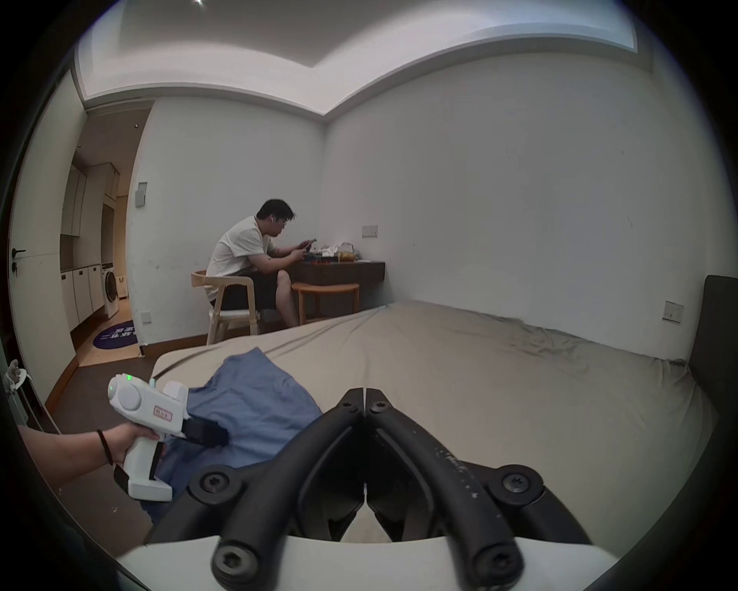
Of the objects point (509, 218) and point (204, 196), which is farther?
point (204, 196)

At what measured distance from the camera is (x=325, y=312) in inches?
65.20

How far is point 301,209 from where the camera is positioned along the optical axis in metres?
2.069

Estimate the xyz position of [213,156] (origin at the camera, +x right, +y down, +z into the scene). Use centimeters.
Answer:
(-138.1, -123.8, 134.2)

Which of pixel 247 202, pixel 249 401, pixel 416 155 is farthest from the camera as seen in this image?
pixel 247 202

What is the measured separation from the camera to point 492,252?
1105mm

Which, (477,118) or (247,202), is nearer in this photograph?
(477,118)

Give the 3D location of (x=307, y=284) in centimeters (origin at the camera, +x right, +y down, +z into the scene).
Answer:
(-39.2, -7.1, 135.7)

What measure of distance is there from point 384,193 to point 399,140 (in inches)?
17.93

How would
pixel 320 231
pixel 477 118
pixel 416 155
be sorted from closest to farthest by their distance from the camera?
pixel 477 118
pixel 416 155
pixel 320 231

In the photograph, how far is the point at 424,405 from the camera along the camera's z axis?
17.91 inches

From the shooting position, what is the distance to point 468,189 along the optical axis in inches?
44.72

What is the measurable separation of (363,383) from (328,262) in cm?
101.1

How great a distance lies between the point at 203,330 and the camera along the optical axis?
61.59 inches

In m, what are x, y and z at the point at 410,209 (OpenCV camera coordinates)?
(0.291, -0.613, 1.456)

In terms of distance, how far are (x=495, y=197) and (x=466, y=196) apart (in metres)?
0.187

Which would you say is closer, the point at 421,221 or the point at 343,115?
the point at 421,221

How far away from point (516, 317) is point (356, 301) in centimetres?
97.6

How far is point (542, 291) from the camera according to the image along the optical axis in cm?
92.5

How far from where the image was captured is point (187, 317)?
1.449 meters

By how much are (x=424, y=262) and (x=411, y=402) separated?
1119mm

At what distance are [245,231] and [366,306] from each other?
3.726 feet

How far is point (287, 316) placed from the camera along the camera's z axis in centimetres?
131.3
